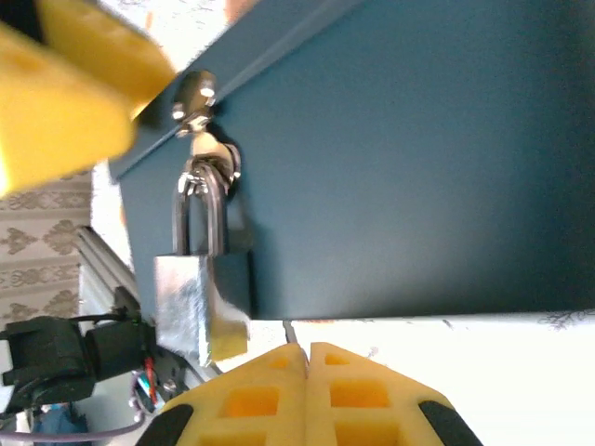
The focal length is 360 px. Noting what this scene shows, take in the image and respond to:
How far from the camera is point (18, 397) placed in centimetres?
33.8

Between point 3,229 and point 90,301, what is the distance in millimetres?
180

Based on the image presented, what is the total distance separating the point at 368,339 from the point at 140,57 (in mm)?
190

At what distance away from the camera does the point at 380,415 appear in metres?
0.059

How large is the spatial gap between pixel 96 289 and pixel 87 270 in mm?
51

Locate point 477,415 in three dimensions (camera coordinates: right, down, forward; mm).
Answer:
(89, 97, 179)

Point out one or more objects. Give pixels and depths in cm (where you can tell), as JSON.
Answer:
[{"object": "silver padlock", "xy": [191, 297]}, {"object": "hasp", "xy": [197, 98], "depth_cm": 11.7}, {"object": "key", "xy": [289, 332]}]

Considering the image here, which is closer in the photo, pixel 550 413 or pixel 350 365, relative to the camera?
pixel 350 365

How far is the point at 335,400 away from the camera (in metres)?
0.067

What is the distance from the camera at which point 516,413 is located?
0.167 metres

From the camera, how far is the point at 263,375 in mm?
73

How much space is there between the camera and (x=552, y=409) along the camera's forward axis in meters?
0.157

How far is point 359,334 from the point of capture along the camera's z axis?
0.748 feet

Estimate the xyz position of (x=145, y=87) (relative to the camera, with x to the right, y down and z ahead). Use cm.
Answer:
(-6.0, -5.2, 13.9)

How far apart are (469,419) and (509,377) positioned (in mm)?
34

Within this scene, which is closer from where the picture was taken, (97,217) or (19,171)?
(19,171)

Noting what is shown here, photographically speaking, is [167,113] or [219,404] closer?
[219,404]

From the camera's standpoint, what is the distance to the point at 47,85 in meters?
0.091
